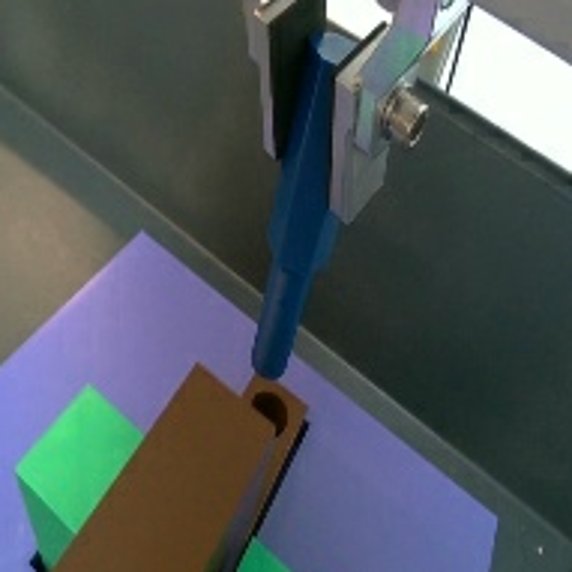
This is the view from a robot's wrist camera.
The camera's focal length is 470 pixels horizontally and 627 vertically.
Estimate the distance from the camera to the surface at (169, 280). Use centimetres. 26.8
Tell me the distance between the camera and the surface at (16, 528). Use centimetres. 18.8
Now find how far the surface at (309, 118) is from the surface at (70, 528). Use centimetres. 11.6
